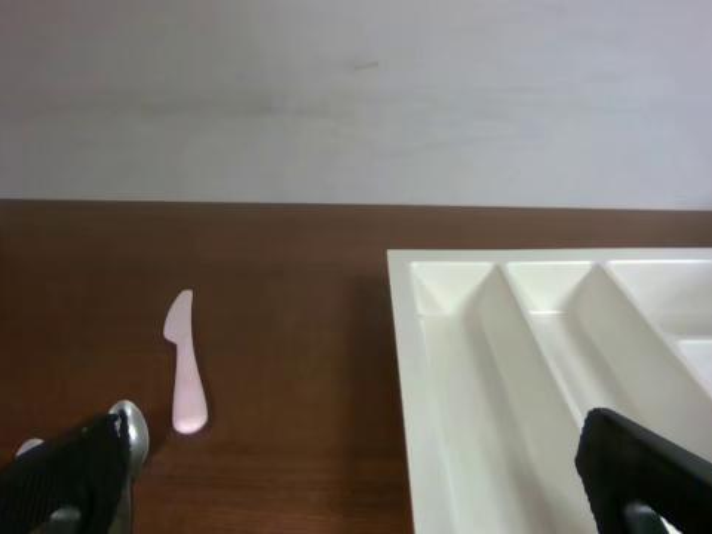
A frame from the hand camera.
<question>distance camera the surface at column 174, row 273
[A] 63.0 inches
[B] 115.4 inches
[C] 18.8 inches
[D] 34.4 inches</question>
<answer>[C]</answer>
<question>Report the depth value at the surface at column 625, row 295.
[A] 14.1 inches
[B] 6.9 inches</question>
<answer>[A]</answer>
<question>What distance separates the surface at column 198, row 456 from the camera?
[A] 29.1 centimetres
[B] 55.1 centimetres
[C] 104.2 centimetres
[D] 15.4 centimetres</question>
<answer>[A]</answer>
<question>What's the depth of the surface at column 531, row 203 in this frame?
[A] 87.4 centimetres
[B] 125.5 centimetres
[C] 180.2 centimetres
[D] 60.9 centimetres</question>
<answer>[D]</answer>
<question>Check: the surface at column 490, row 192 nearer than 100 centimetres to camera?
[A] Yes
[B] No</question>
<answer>[A]</answer>
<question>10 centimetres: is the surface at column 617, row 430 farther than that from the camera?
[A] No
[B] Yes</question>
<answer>[A]</answer>
